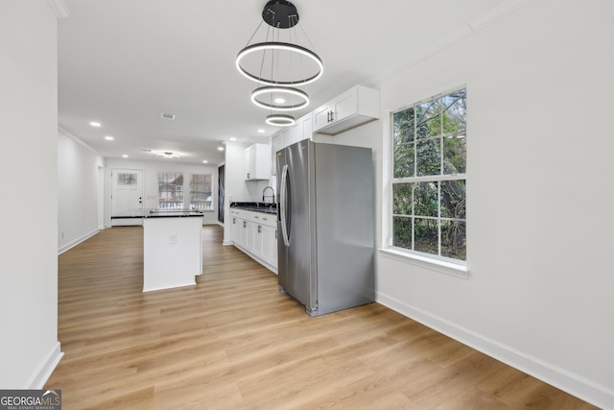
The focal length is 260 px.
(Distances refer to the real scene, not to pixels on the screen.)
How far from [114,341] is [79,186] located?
257 inches

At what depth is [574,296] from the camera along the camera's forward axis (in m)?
1.65

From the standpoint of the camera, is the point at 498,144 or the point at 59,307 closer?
the point at 498,144

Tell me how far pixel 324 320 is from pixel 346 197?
132cm

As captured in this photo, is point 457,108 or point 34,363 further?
point 457,108

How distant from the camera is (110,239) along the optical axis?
24.1ft

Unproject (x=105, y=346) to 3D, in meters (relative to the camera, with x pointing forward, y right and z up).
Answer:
(2.15, -1.66, -1.16)

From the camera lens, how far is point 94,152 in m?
8.20

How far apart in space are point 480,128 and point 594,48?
721 mm

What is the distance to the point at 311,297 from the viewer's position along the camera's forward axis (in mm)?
2748

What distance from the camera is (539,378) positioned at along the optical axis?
178 centimetres

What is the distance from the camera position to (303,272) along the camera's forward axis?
287cm

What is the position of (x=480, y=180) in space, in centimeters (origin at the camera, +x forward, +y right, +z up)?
(215, 142, 20)

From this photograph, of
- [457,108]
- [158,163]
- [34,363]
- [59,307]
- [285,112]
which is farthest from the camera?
[158,163]

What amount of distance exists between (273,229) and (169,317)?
181cm

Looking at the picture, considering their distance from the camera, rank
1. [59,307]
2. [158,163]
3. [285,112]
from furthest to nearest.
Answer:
1. [158,163]
2. [285,112]
3. [59,307]

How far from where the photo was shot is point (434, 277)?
2.48 m

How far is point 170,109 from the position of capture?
4.34 metres

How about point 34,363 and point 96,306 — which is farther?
point 96,306

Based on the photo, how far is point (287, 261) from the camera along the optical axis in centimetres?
322

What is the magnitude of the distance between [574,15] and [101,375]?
12.7ft

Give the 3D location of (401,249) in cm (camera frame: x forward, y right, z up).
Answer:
(296, 107, -50)

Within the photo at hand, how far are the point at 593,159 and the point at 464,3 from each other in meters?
1.39
